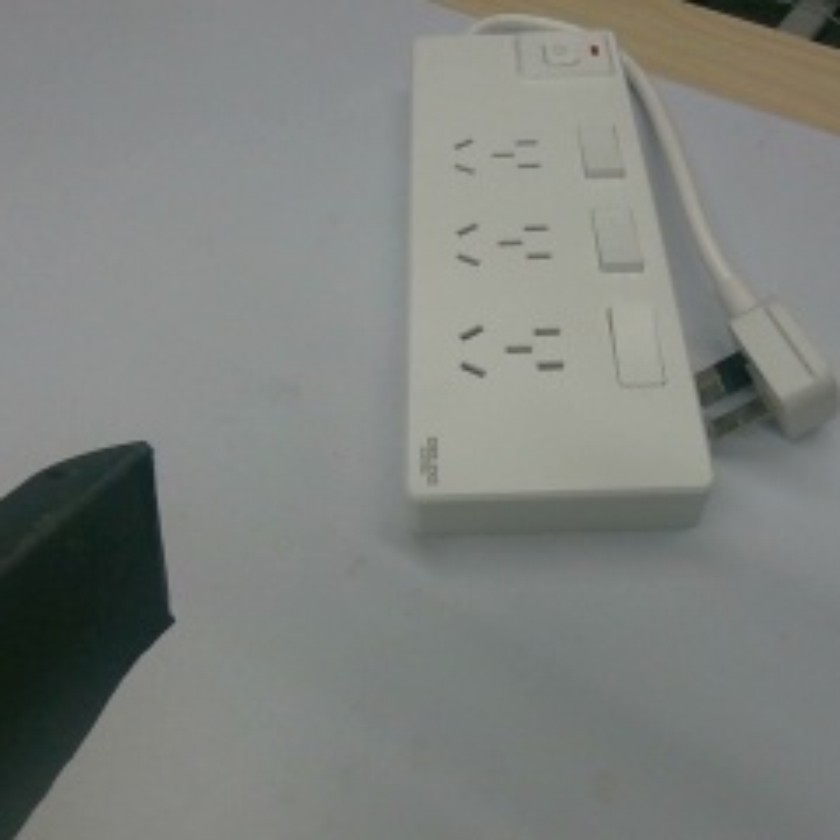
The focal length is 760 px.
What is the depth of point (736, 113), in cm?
32.5
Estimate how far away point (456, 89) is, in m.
0.30
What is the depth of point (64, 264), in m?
0.29
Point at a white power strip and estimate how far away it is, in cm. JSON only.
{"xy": [554, 407], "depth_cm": 22.2}
